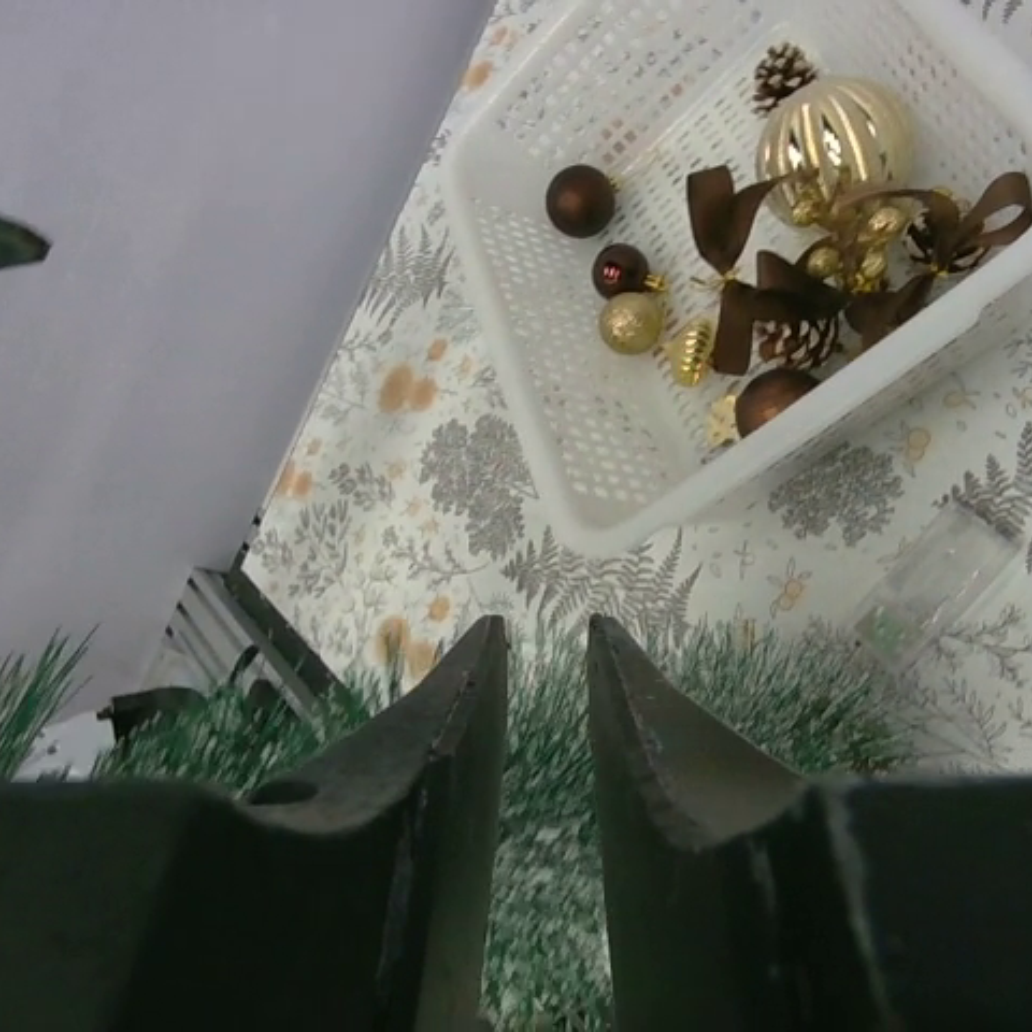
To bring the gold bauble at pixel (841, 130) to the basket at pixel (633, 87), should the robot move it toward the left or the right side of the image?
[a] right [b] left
b
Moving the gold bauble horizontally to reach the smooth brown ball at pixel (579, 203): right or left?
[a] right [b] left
b
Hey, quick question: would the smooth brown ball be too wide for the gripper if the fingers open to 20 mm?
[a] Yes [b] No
a
